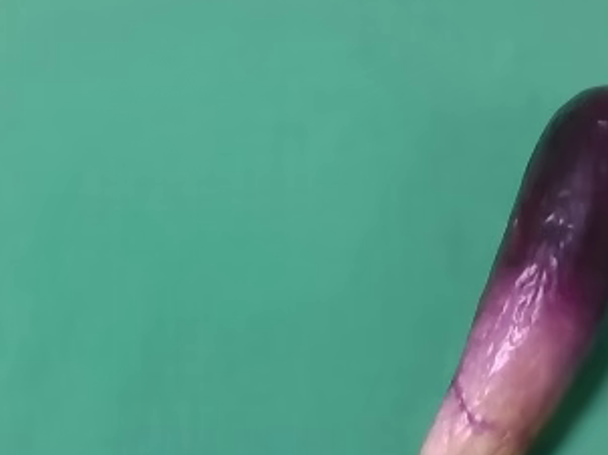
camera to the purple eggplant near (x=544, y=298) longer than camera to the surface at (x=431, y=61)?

No

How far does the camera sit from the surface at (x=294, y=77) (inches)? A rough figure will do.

Approximately 17 in

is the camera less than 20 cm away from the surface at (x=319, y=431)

No

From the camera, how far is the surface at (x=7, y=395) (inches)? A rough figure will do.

Approximately 14 in

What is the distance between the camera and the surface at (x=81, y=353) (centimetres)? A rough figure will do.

Approximately 37 cm

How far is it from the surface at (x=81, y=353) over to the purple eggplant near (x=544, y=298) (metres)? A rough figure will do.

Approximately 0.14 m

